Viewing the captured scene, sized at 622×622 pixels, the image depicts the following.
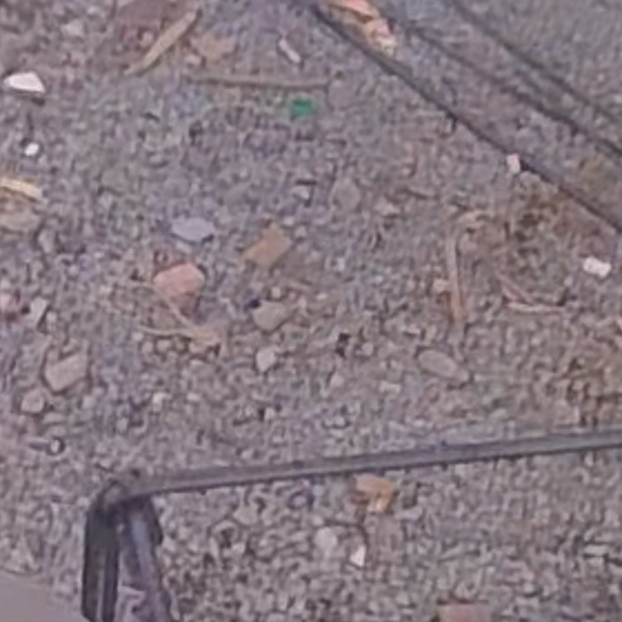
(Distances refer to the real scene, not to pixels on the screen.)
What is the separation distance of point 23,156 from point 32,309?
0.20m

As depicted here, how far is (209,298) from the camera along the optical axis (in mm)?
1116

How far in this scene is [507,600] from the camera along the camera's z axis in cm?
94.8

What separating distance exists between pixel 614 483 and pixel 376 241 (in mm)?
328

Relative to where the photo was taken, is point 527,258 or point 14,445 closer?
point 14,445

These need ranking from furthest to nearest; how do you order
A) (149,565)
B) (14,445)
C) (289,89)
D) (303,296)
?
(289,89) > (303,296) > (14,445) > (149,565)

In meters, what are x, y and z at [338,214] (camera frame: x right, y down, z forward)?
(0.027, -0.094, 1.224)

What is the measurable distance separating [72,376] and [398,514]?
292mm

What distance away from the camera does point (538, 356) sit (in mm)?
1133

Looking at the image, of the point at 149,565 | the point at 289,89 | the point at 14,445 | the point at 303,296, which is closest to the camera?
the point at 149,565

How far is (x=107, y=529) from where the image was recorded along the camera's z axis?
62.5 centimetres

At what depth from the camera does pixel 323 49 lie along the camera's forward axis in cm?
139.8

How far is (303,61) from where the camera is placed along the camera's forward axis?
1.38 meters

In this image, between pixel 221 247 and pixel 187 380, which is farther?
pixel 221 247

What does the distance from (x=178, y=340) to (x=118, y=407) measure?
0.278ft

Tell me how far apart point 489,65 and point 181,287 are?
0.53m

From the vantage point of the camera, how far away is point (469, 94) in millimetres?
1403

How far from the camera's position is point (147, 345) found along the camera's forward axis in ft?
3.50

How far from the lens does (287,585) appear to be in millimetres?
926

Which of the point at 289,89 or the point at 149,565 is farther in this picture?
the point at 289,89

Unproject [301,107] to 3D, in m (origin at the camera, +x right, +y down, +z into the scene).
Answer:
(-0.011, -0.216, 1.327)

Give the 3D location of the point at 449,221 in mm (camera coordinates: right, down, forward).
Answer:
(139, -90, 1254)

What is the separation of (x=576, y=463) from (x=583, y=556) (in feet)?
0.29
